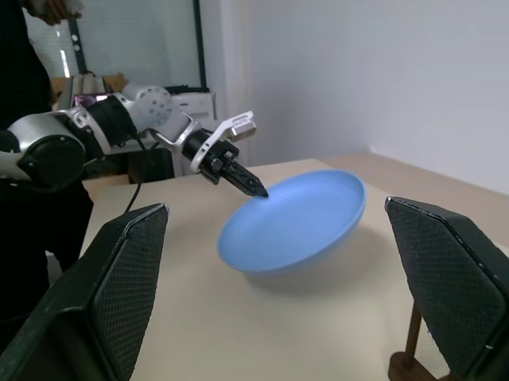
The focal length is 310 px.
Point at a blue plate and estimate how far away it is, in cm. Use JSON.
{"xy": [255, 238], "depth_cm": 42.3}
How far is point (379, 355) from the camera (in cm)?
28.5
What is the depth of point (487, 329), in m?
0.060
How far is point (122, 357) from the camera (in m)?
0.065
